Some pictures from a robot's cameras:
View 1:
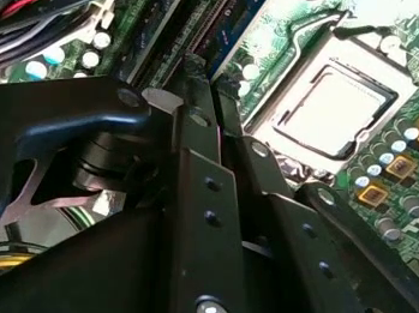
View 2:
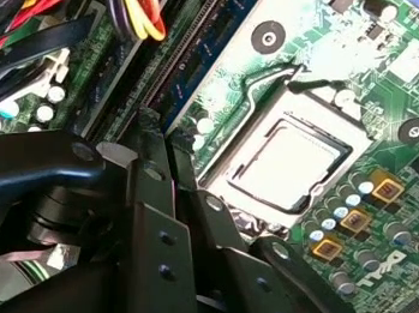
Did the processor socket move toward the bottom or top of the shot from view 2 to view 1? top
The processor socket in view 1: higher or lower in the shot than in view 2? higher
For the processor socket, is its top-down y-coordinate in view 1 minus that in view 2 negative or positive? negative
